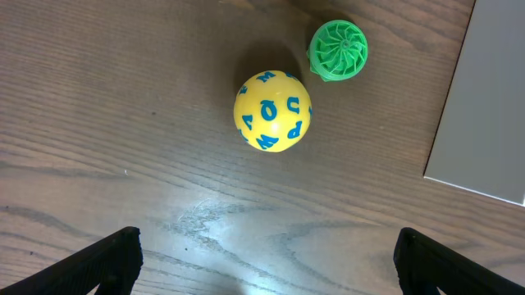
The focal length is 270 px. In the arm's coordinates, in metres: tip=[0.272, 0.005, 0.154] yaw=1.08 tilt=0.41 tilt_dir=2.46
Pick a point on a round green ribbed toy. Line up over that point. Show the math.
Round green ribbed toy: at (338, 50)
Spot straight below the gripper: (250, 173)
Error right in the picture: about 0.073 m
Error up in the picture: about 0.111 m
Picture right, in the arm's axes = (cos(yaw), sin(yaw)) = (cos(1.08), sin(1.08)) = (0.471, 0.882)
Picture up, in the arm's axes = (-sin(yaw), cos(yaw)) = (-0.882, 0.471)
Move = error right * picture right + error up * picture up = 0.073 * (0.471, 0.882) + 0.111 * (-0.882, 0.471) = (-0.064, 0.117) m
New position = tip + move = (0.272, 0.005) + (-0.064, 0.117) = (0.208, 0.122) m
Distance to move = sqrt((-0.064)^2 + 0.117^2) = 0.133 m
Lined up already (within 0.02 m)? 0.133 >= 0.02, so no
